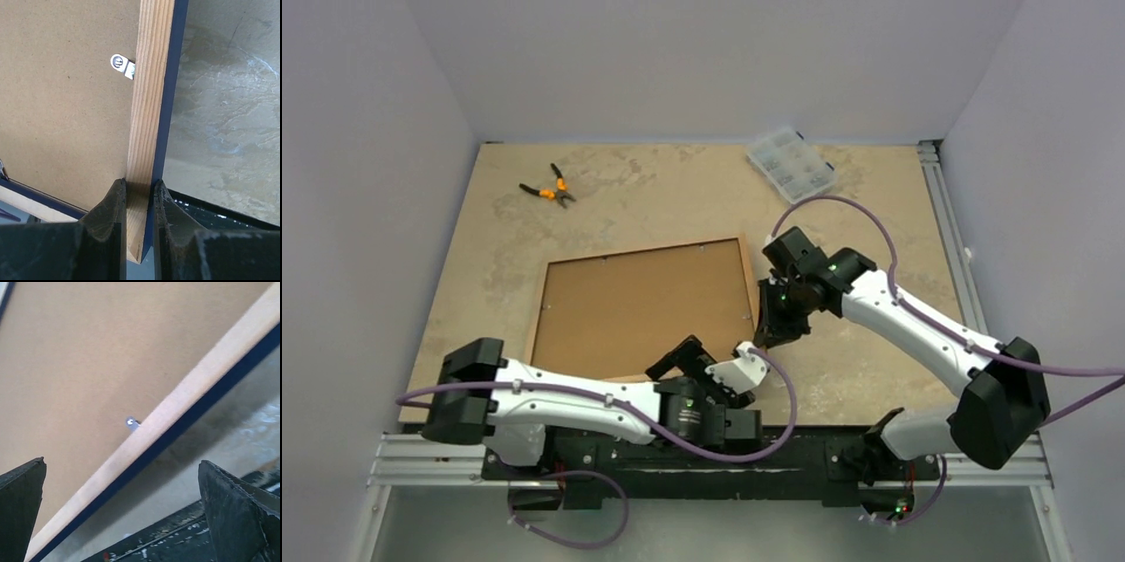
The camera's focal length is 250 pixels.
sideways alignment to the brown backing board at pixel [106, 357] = Left: 0.024 metres
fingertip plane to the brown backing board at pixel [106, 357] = 0.158 metres
